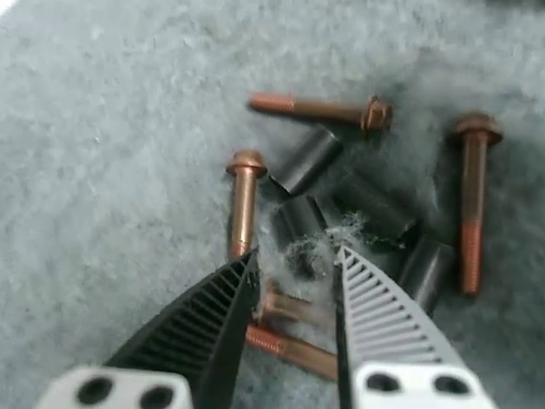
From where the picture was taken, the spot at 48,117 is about 26.0 centimeters away.
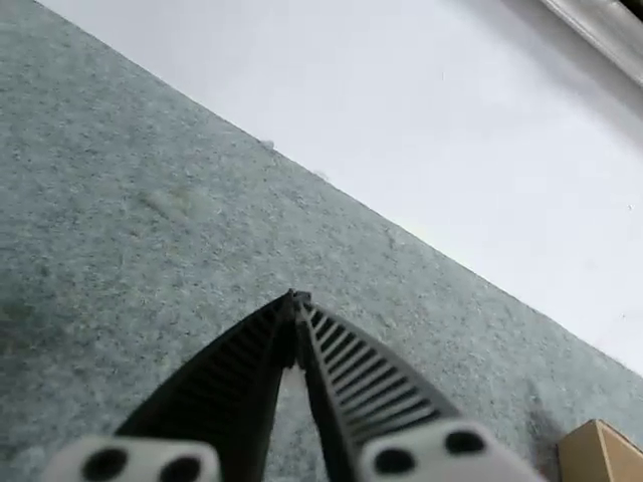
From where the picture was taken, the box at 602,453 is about 32.4 centimeters away.
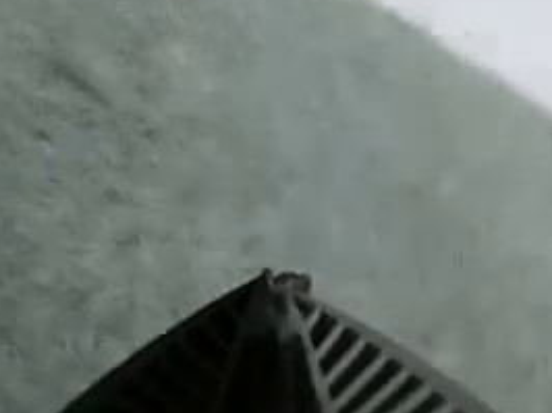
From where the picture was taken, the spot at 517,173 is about 40.8 centimeters away.
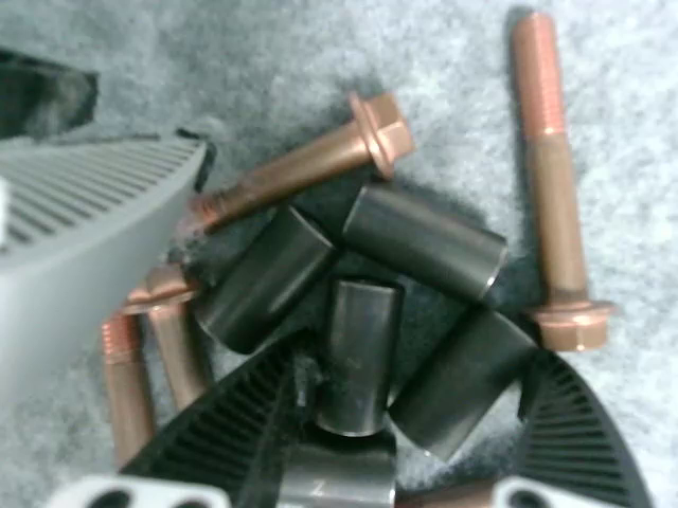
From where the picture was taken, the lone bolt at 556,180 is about 11.4 centimeters away.
